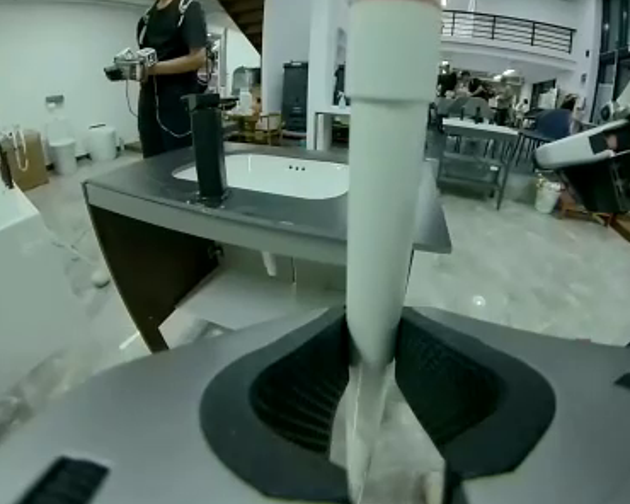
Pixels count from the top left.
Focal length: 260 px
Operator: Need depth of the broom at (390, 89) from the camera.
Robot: 53 mm.
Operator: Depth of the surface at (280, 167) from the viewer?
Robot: 754 mm.
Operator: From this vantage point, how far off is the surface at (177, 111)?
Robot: 1170 mm.
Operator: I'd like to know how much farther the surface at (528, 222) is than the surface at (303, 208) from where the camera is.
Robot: 1395 mm.
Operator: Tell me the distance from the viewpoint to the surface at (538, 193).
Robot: 1946 mm.
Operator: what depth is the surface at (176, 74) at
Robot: 1057 mm.
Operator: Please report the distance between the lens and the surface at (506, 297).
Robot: 1188 mm.
